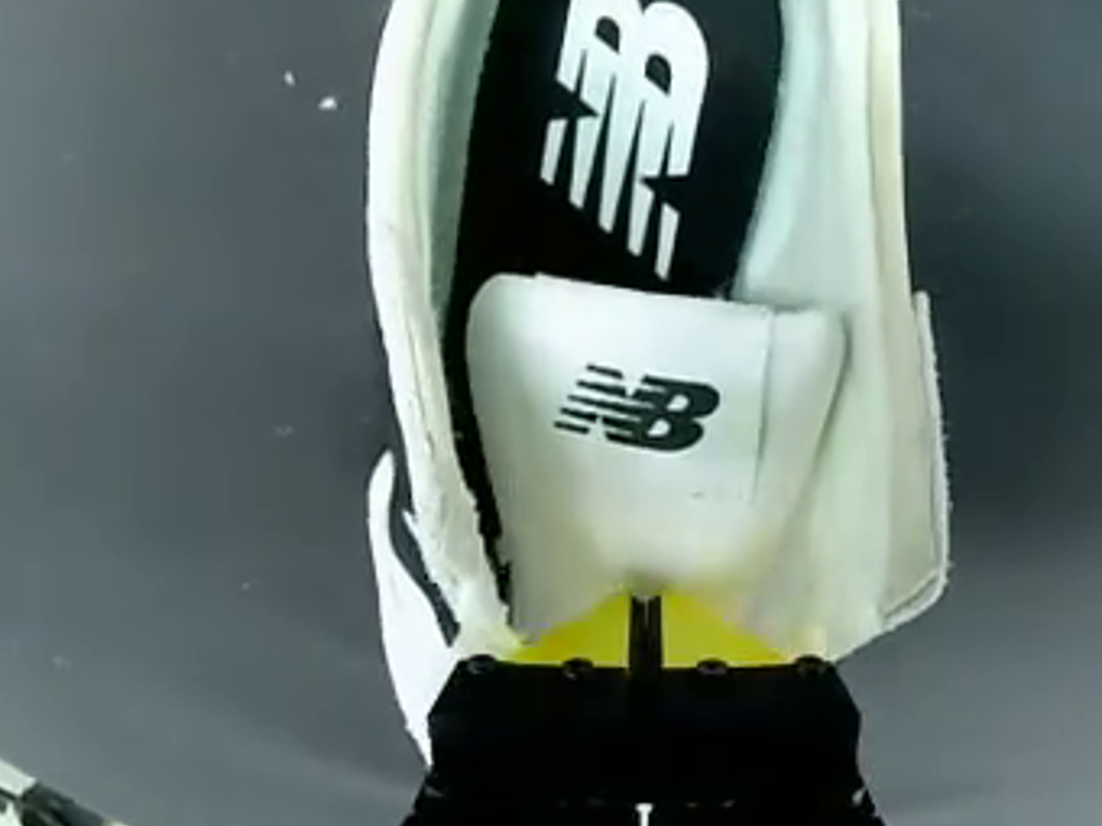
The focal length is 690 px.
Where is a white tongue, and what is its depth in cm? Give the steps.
Location: (649, 419)
Edges: (482, 450), (801, 490)
Apparent size = sqrt((801 - 482)^2 + (490 - 450)^2) = 321 px
Real size: about 5.3 cm
Depth = focal length * real size / apparent size = 690 * 5.3 / 321 = 11.4 cm
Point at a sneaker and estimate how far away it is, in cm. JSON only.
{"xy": [656, 328], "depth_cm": 10.5}
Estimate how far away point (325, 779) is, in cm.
20.6
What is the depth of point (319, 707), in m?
0.198
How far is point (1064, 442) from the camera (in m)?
0.204
